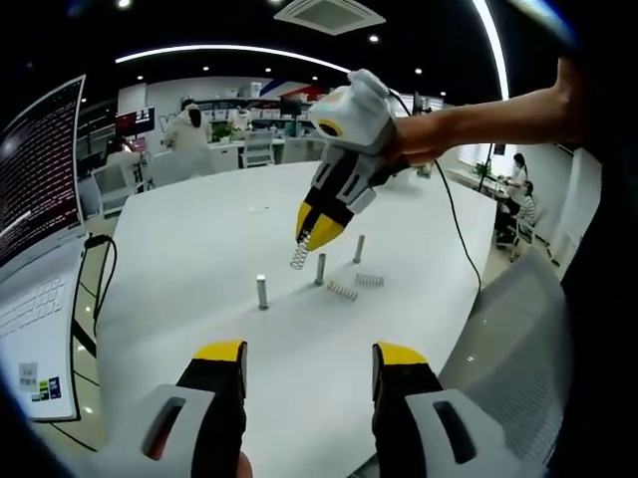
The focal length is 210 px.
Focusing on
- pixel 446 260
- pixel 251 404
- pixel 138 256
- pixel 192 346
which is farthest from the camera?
pixel 446 260

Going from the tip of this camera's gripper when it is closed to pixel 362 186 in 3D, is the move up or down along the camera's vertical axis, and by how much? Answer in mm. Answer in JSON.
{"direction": "up", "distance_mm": 122}

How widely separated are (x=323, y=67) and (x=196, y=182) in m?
6.088

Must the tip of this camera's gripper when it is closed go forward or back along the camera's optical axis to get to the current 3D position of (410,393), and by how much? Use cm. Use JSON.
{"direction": "back", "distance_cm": 5.6}

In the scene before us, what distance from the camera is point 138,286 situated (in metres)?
0.295

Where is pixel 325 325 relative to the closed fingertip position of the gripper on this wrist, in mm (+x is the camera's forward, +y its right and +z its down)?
(171, 13, 51)

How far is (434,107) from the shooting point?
13.739 ft

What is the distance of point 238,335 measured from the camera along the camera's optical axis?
0.845 feet

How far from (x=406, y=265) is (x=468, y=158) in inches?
221.30

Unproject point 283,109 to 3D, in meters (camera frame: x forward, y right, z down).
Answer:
(3.703, -0.638, -2.926)

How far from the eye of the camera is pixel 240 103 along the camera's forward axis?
14.728 feet

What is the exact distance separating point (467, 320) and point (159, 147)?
6450 millimetres

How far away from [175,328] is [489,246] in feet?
2.885

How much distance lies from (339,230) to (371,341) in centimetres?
16.1

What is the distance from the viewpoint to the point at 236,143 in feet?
9.327

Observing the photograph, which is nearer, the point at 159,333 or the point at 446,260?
the point at 159,333

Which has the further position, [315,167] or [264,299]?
[315,167]

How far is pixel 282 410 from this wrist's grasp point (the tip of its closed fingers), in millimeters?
138

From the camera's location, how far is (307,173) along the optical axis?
3.475 ft

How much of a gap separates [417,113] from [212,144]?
3.069 m

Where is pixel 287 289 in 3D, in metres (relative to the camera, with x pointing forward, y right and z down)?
(0.343, -0.044, 0.068)

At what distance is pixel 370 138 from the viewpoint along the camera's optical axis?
7.03 inches

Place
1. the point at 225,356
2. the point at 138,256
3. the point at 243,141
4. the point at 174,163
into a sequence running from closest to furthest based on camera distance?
the point at 225,356 → the point at 138,256 → the point at 174,163 → the point at 243,141

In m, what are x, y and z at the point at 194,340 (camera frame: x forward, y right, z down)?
(0.236, -0.163, 0.126)

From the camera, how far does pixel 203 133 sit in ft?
6.505

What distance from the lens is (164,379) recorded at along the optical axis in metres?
0.174
